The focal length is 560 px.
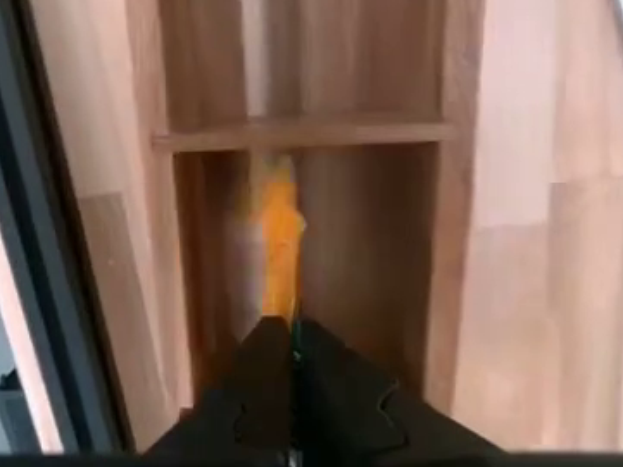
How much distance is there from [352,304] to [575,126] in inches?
3.33

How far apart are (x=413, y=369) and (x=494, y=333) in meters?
0.05

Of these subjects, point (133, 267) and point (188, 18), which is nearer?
point (188, 18)

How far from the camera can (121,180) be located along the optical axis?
0.18 metres

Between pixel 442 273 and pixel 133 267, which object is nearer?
pixel 442 273

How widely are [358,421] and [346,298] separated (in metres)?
0.12

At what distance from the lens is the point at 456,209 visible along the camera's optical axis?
0.444 ft

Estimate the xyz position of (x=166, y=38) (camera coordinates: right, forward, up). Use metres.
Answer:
(-0.034, 0.127, 0.045)

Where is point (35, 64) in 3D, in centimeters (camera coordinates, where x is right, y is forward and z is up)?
(-8.4, 16.1, 5.2)

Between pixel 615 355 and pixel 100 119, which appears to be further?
pixel 615 355

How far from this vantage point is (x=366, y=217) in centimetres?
17.5

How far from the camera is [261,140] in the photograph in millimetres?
132

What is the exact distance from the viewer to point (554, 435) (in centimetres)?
20.9

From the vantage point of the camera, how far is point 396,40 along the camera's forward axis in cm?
16.1

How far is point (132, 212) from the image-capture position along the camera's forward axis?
18.1 centimetres

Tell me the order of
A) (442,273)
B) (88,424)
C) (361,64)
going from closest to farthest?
(442,273) → (361,64) → (88,424)

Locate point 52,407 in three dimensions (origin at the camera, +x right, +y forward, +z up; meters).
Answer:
(-0.091, 0.184, -0.061)

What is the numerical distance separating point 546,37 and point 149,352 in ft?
0.53

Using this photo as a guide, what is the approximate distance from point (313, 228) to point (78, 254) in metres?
0.08

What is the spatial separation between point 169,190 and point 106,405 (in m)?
0.10

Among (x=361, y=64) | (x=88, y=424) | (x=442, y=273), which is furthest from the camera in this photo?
(x=88, y=424)

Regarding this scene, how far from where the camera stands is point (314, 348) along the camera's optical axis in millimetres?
88

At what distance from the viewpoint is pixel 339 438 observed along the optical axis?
0.223 ft
